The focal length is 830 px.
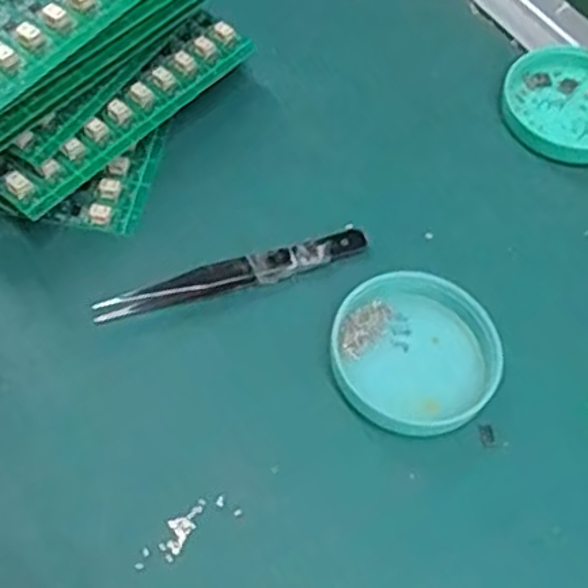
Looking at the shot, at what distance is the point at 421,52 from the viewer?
1.435 ft

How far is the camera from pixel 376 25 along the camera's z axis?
17.41 inches

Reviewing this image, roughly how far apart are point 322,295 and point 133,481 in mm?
104

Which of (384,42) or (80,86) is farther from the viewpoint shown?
(384,42)

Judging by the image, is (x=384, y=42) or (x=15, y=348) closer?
(x=15, y=348)

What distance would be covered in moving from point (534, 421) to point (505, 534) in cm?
4.6

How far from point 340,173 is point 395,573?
6.92 inches

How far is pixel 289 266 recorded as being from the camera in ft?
1.14

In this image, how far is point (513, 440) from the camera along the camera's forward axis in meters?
0.32

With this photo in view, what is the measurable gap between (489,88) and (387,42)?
0.196ft

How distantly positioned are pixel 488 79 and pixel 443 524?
0.767 feet

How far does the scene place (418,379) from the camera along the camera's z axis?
0.33 m

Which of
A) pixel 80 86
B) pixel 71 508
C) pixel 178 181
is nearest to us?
pixel 71 508

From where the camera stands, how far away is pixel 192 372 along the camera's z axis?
1.062 ft

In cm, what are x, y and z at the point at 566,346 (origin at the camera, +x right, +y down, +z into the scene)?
(11.2, 2.1, 34.7)

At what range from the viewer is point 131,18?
0.33 meters

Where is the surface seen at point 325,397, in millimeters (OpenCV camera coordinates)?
(12, 39, 323)

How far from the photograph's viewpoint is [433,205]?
1.255 ft

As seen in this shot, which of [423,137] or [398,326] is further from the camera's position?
[423,137]

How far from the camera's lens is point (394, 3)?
45.3cm

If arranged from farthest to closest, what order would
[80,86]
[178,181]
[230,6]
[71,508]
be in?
[230,6] → [178,181] → [80,86] → [71,508]

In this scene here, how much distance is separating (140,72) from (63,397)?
150 mm

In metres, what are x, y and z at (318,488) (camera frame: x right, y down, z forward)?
(0.009, 0.069, 0.306)
